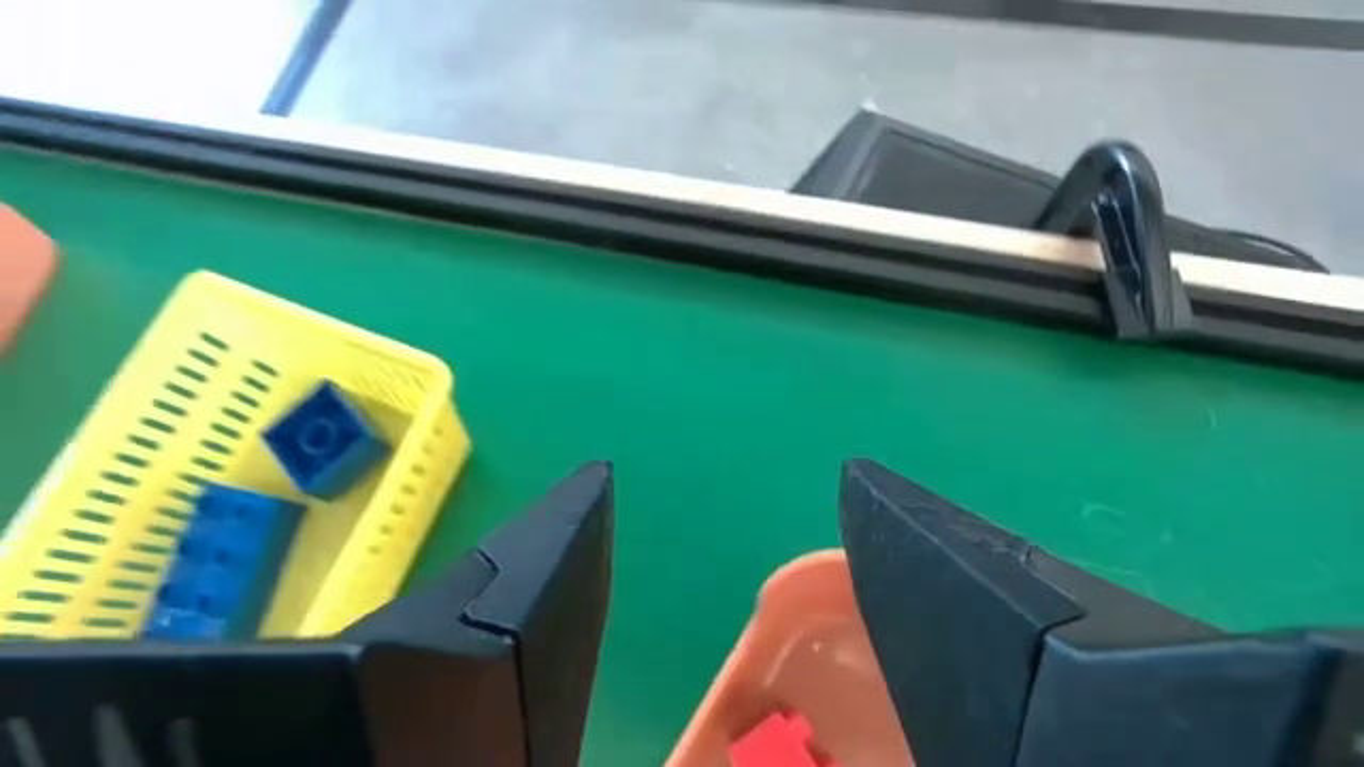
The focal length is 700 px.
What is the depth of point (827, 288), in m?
0.287
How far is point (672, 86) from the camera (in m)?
1.509
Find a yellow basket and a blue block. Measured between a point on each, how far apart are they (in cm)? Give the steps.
Yellow basket: pixel (235, 352), depth ≈ 27.0 cm
Blue block: pixel (325, 439), depth ≈ 26.3 cm
Difference in the image plane ≈ 5.1 cm
Depth difference = 27.0 - 26.3 = 0.7 cm
Distance = sqrt(difference in the image plane^2 + depth difference^2) = sqrt(5.1^2 + 0.7^2) = 5.1 cm
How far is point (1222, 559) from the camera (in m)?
0.235
